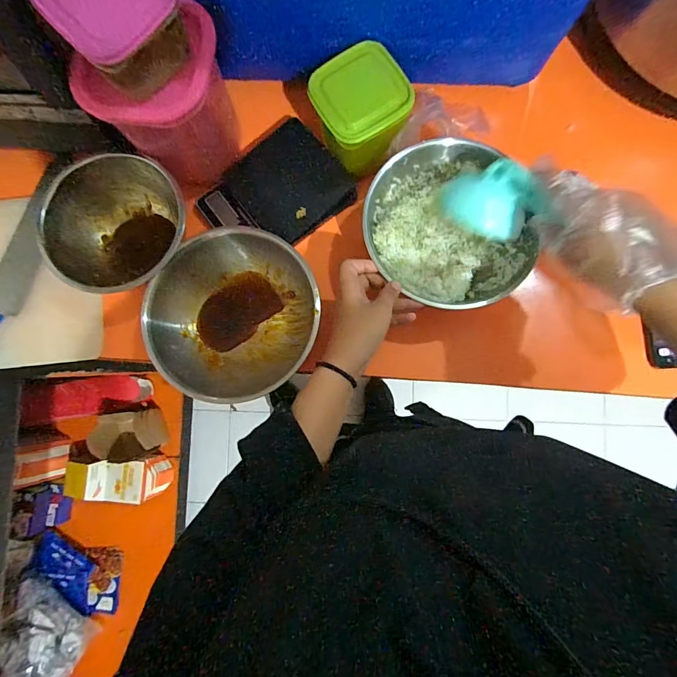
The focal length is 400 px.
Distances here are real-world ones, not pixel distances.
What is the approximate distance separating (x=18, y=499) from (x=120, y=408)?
1.126 ft

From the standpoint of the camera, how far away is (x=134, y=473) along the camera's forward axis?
1.097 m

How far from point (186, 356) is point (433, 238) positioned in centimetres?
33.8

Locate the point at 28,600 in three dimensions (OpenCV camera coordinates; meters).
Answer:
(-0.828, 0.700, 1.061)

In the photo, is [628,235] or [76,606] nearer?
[628,235]

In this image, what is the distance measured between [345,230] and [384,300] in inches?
6.76

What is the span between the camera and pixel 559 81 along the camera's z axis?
53.5 centimetres

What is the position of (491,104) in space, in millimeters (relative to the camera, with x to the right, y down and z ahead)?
(207, -316, 538)

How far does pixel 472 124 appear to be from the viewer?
0.533 m

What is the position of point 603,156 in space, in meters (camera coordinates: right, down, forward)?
(0.351, -0.240, 0.526)

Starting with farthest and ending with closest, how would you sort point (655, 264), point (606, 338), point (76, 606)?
point (76, 606)
point (606, 338)
point (655, 264)

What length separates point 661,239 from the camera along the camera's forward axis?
12.39 inches

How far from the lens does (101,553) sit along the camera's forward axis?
1179 mm

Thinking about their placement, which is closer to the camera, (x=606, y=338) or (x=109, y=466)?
(x=606, y=338)

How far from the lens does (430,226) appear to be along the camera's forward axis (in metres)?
0.486

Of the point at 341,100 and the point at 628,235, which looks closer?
the point at 628,235

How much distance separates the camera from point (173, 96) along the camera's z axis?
1.302ft

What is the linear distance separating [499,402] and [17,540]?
1461 mm

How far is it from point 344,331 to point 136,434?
88.4 cm

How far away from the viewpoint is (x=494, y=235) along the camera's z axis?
1.378ft

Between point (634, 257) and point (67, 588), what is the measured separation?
1.490 meters

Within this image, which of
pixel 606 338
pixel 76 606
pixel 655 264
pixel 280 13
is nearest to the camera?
pixel 655 264

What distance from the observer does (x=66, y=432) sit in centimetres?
113.9
